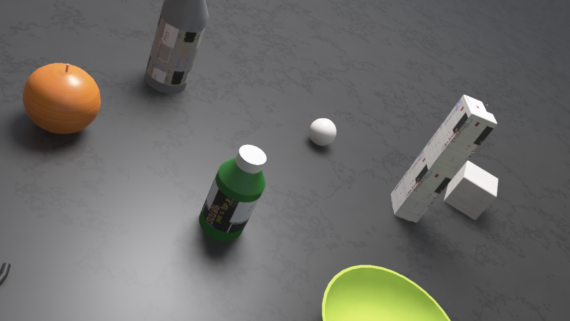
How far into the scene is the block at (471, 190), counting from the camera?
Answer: Looks like 78.4 centimeters.
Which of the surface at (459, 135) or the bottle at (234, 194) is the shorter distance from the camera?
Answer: The bottle at (234, 194) is closer.
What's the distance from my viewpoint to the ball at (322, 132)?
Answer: It's 76.3 centimeters away.
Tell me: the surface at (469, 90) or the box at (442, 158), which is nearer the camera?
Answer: The box at (442, 158) is nearer.
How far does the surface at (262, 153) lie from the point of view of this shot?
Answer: Roughly 53.1 centimeters.
